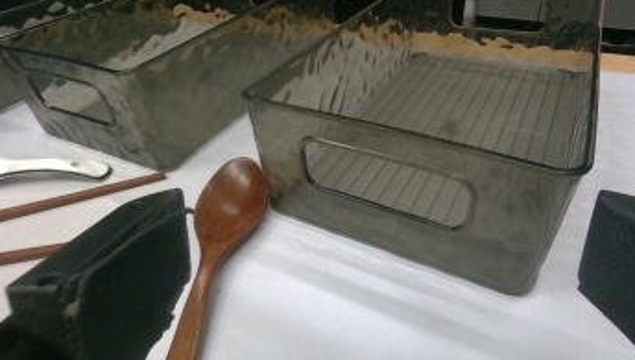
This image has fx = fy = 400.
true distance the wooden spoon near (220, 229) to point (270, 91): 8.0 cm
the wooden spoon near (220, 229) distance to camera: 22.2 cm
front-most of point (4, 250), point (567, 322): point (567, 322)
